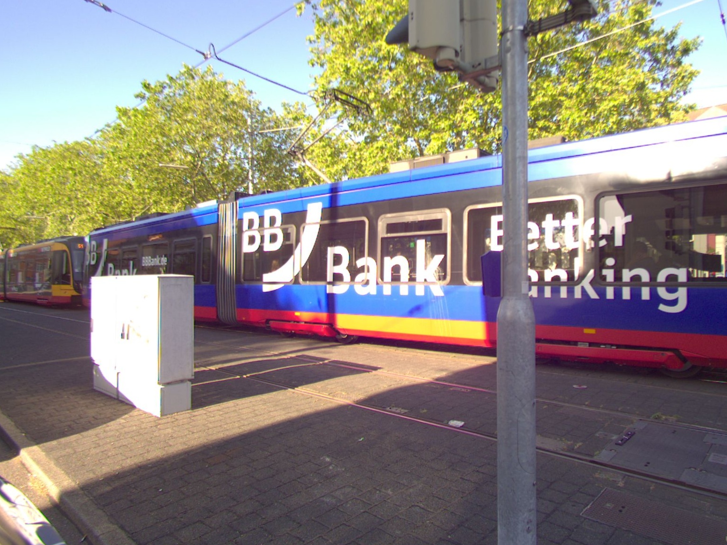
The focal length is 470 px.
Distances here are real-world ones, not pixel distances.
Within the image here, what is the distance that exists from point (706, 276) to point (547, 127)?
507cm

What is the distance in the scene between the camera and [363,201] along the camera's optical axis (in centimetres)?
900

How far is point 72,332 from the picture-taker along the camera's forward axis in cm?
1336

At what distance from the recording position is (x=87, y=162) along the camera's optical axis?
4308 centimetres

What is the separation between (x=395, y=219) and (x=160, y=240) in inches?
372

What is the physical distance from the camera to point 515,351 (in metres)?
8.26

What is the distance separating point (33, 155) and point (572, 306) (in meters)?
61.0

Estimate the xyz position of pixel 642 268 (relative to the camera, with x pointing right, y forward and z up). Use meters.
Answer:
(3.64, 5.94, 0.06)

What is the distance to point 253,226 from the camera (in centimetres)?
1104

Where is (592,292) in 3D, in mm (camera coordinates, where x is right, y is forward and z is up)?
(3169, 6320, -268)

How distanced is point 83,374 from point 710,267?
8645mm

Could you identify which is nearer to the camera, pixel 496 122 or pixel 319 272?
pixel 496 122

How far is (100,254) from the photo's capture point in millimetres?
18643

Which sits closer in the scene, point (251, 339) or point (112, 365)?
point (112, 365)

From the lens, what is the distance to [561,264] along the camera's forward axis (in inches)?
267

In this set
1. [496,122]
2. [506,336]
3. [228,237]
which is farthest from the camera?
[228,237]

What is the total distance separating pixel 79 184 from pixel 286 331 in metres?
36.7

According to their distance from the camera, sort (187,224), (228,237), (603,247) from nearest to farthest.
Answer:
1. (603,247)
2. (228,237)
3. (187,224)

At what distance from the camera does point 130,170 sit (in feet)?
95.7

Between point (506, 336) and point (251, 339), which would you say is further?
point (251, 339)

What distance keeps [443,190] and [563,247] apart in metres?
2.21

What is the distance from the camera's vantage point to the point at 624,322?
606 cm

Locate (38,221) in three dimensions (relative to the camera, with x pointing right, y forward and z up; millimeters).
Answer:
(-40293, 60769, 6148)
